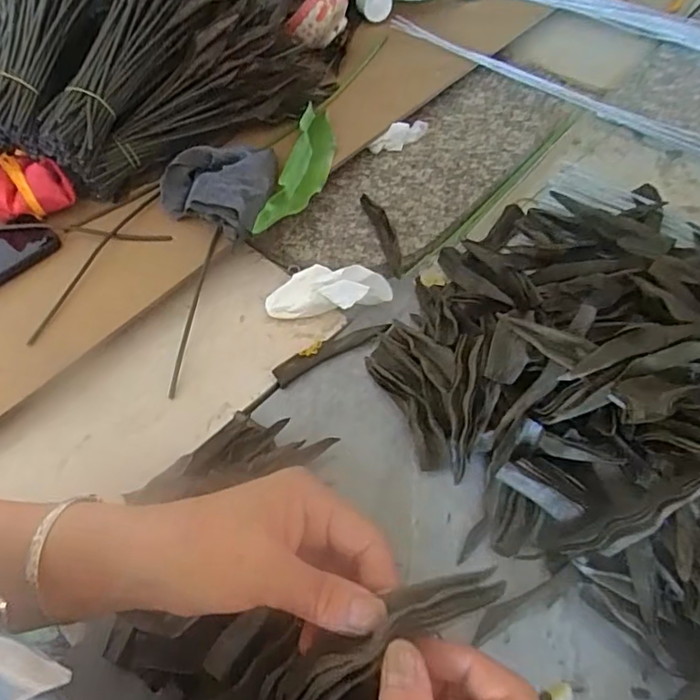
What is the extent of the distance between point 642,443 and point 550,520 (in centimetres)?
7.9

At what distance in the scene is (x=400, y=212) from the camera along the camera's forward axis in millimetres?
606

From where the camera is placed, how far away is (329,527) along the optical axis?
268 mm

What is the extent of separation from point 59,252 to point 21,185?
84 mm

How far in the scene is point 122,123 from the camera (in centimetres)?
61.2

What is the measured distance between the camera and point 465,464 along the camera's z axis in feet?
1.45

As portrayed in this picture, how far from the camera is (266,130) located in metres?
0.67

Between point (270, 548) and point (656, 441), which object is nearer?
point (270, 548)

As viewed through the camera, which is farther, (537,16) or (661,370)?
(537,16)

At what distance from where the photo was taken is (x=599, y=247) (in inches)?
21.57

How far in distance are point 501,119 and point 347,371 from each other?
40.5 cm

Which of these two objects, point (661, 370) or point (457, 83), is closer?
point (661, 370)

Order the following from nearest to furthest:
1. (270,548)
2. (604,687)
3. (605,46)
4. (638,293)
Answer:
(270,548)
(604,687)
(638,293)
(605,46)

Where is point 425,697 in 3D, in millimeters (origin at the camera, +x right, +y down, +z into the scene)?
(27, 131, 225)

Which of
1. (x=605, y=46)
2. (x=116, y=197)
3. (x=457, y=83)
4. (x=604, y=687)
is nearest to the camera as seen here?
(x=604, y=687)

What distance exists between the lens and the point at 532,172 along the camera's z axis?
662 mm

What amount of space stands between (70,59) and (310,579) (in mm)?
705

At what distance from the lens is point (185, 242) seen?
1.846 ft

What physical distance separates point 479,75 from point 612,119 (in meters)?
0.17

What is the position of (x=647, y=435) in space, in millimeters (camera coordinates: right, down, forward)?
(189, 54, 391)

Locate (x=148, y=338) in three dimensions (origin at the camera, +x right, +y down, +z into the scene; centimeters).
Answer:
(-19.1, -1.2, 52.2)

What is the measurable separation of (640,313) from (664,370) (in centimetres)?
8.4

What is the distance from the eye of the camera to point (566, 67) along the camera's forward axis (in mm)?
805
